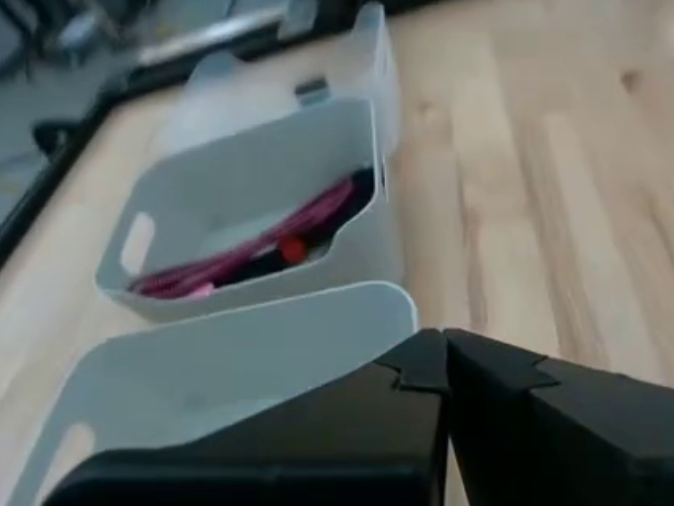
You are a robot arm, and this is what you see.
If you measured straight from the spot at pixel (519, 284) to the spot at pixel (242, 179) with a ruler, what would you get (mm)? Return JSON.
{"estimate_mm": 235}

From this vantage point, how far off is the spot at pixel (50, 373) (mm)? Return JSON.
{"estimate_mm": 432}

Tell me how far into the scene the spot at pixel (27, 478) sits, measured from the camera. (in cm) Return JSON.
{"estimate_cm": 26.3}

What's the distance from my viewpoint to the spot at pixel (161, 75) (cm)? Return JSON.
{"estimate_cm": 75.1}

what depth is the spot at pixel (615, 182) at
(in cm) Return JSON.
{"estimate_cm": 33.6}

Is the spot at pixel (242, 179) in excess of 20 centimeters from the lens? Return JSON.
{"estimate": true}

